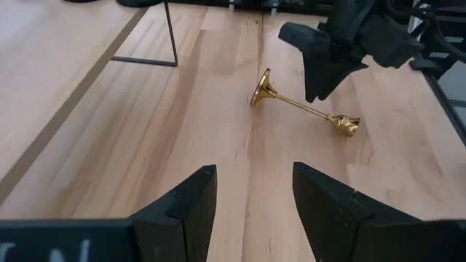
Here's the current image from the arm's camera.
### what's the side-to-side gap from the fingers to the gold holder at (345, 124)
16cm to the right

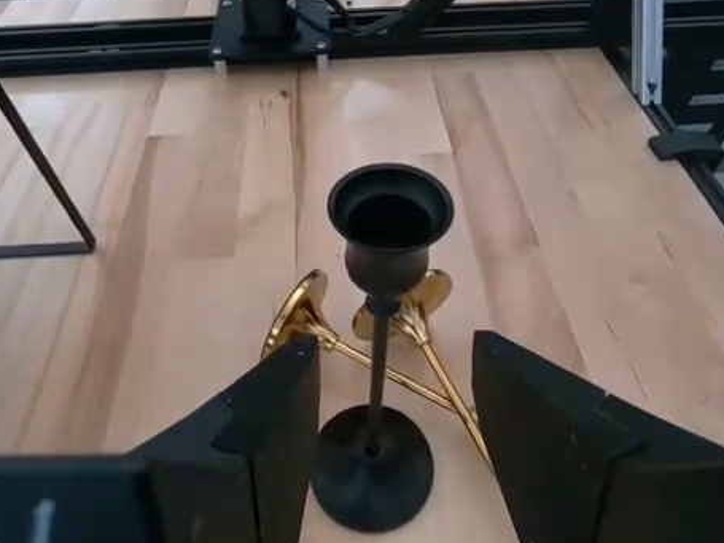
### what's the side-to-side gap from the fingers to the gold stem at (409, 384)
2cm to the right

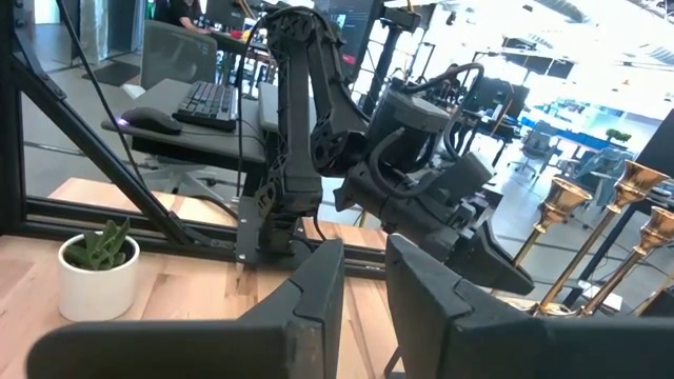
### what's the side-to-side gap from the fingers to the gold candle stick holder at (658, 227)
28cm to the right

